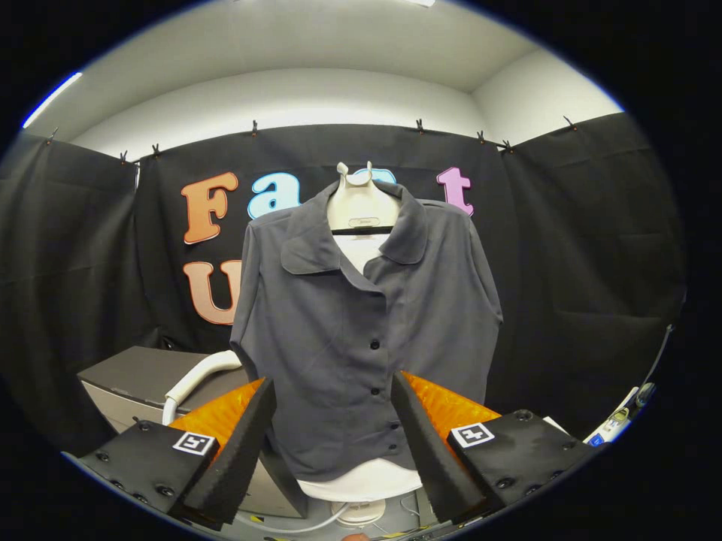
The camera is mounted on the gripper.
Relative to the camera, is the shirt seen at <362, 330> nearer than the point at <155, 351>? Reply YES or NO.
YES.
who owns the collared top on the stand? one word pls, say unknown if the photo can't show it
Unknown
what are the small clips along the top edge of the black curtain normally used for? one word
Fastening
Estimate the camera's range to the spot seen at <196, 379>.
Roughly 37.8 cm.
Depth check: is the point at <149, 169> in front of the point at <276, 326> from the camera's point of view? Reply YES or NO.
NO.
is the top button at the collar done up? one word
No
